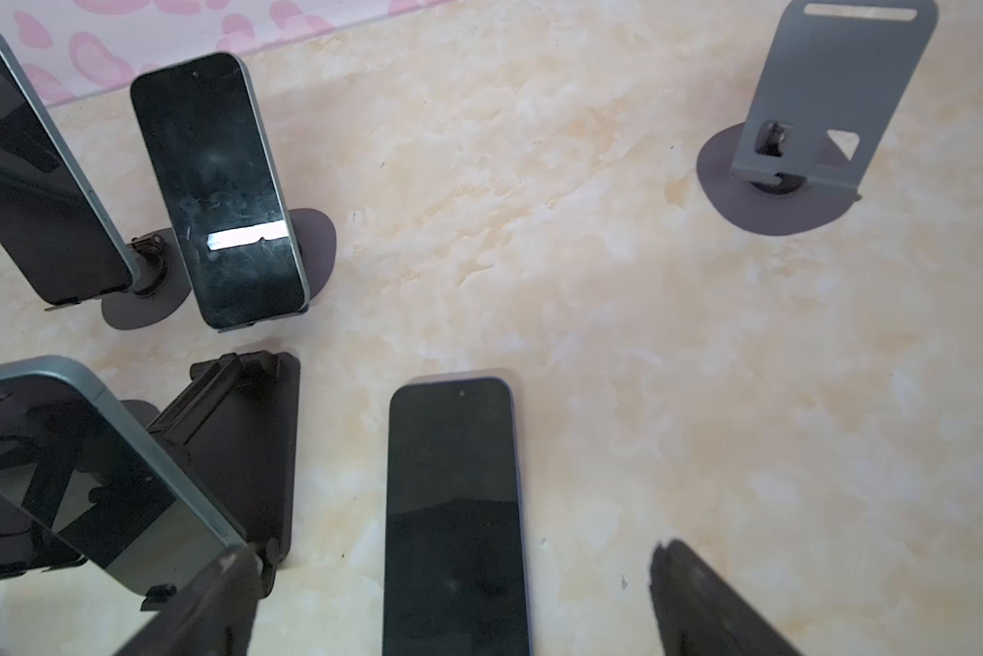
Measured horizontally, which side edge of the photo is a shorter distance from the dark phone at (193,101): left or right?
Left.
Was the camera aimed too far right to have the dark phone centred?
Yes.
